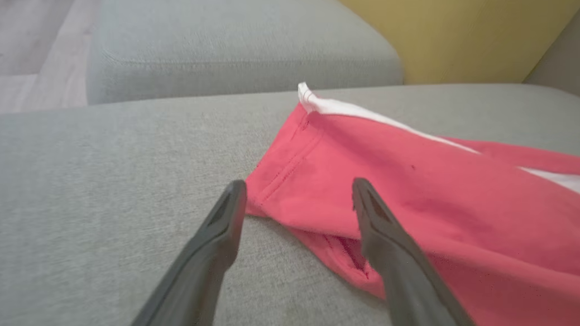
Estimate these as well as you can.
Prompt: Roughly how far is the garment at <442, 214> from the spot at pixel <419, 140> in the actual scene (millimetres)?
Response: roughly 49 mm

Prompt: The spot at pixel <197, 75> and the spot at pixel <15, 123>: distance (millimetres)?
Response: roughly 221 mm

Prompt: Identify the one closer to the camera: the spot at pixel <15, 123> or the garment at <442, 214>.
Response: the garment at <442, 214>

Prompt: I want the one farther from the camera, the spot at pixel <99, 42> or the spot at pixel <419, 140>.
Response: the spot at pixel <99, 42>

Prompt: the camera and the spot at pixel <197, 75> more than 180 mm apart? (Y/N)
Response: Y

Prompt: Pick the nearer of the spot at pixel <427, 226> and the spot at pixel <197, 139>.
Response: the spot at pixel <427, 226>

